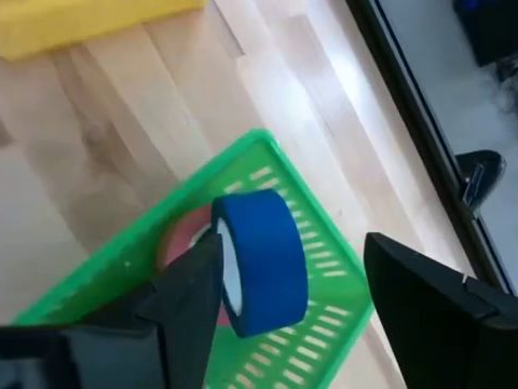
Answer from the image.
- Lateral alignment with the blue tape roll located at (264,269): which direction should the gripper move?
[A] right [B] left
- B
- Please say which way the yellow basket located at (25,27) must be moved horizontally for it to be centred in this photo.
[A] right [B] left
- A
- Tell me whether the yellow basket located at (25,27) needs to go down or up in the image to reach the blue tape roll located at (264,269).
[A] up [B] down
- B
